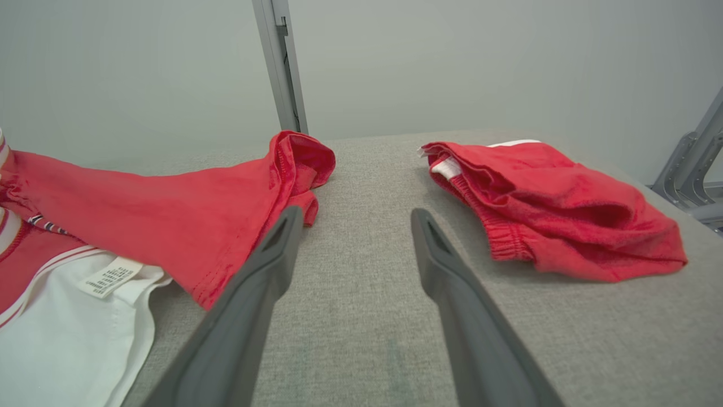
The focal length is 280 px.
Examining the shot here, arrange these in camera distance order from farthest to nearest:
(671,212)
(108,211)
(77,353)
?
(671,212) > (108,211) > (77,353)

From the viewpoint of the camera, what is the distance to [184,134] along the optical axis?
0.66 meters

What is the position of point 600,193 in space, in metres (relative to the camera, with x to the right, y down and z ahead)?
(0.150, -0.004, 0.168)

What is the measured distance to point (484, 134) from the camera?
39.4cm

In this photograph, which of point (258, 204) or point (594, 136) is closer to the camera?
point (258, 204)

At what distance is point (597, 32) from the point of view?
56.0 cm

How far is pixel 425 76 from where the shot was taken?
608 mm

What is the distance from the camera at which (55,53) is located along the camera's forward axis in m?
0.54

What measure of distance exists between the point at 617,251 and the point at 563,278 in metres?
0.04

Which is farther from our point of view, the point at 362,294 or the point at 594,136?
the point at 594,136

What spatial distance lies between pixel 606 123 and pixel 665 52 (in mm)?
181

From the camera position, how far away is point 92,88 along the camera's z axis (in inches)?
23.07

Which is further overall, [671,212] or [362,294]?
[671,212]

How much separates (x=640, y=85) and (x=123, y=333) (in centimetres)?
98.4

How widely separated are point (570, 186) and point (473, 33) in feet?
1.73

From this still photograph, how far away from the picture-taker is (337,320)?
160 mm

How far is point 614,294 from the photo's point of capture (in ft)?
0.55

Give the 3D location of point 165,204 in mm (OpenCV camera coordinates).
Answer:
(-147, 4, 206)

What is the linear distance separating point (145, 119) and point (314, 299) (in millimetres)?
708

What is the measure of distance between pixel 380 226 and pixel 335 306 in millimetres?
76

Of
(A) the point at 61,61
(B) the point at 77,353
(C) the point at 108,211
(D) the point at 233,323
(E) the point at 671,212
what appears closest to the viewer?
(D) the point at 233,323

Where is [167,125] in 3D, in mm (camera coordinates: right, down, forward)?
(-456, -176, 644)

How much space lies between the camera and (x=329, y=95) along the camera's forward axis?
626mm
